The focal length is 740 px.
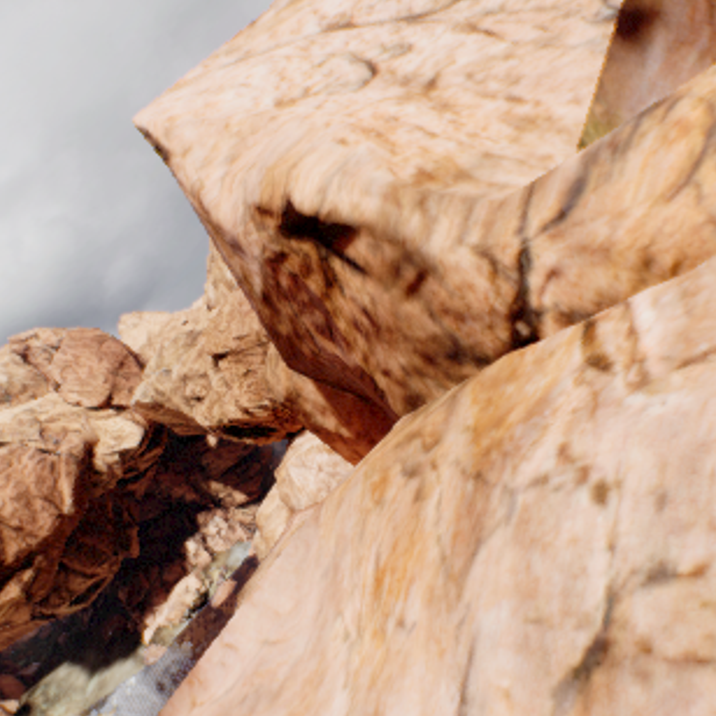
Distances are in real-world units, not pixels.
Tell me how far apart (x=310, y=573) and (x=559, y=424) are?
4301mm

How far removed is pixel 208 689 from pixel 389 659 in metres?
3.99

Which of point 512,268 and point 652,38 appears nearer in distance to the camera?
point 512,268

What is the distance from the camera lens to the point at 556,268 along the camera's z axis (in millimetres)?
7923

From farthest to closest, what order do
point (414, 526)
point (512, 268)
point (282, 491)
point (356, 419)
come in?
point (282, 491)
point (356, 419)
point (512, 268)
point (414, 526)

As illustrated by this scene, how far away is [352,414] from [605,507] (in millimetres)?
18037

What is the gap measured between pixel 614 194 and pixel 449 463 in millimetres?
3113

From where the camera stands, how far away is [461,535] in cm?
697

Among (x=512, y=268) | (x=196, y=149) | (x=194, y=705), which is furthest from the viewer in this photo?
(x=196, y=149)

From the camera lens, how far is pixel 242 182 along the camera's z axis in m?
12.5

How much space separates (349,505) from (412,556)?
203 cm

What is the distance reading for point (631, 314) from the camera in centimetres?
725

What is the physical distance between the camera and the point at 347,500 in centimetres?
955

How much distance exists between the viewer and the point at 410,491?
825 centimetres

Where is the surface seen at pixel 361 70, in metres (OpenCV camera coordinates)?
(0.00, -5.45, 14.87)

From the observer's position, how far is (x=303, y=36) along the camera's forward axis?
17146mm

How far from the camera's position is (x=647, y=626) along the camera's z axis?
4725 mm

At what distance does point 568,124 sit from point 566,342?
14.8 feet

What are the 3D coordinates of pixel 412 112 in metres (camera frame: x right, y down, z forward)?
(0.82, -3.86, 12.37)

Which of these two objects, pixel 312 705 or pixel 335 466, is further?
pixel 335 466

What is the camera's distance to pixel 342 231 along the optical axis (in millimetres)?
10185

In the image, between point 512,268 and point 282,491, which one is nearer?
point 512,268

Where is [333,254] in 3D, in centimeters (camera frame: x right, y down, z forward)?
(-38, -143, 1067)
